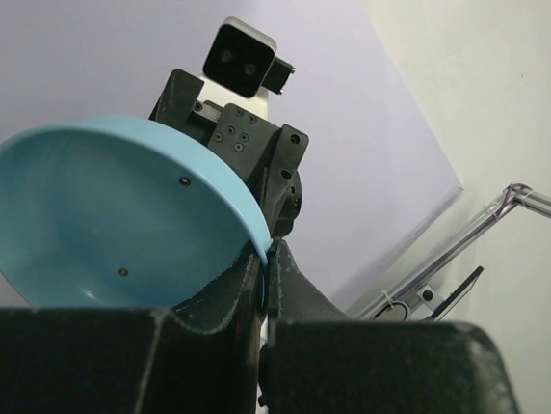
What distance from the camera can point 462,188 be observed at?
874 millimetres

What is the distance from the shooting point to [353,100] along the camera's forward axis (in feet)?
2.377

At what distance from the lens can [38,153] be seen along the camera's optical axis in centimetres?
13.5

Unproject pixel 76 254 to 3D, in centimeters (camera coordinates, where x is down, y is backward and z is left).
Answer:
(2.1, -16.9, 8.8)

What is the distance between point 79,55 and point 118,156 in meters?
0.569

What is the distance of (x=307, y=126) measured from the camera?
72.1 centimetres

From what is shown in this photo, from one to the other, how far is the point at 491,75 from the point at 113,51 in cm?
75.0

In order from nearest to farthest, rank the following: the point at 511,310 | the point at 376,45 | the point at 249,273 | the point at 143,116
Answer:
the point at 249,273 < the point at 143,116 < the point at 376,45 < the point at 511,310

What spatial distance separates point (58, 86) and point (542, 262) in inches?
48.03

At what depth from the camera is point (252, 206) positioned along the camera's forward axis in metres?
0.131

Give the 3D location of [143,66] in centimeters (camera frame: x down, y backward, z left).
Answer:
(-23.3, -62.2, 21.9)

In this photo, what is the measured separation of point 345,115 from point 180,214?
2.070 ft

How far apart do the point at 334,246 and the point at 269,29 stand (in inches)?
18.22

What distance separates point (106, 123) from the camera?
0.384ft

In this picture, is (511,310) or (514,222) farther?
(511,310)

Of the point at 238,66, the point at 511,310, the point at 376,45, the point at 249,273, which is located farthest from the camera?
the point at 511,310

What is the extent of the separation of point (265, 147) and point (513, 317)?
3.737ft

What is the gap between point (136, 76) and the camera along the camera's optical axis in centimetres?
62.6

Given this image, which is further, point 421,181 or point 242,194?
point 421,181

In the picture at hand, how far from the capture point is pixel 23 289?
15.4 centimetres

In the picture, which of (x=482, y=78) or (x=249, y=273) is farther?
(x=482, y=78)

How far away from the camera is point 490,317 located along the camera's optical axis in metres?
1.056

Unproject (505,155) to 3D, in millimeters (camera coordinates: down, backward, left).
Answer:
(-122, -877, -547)
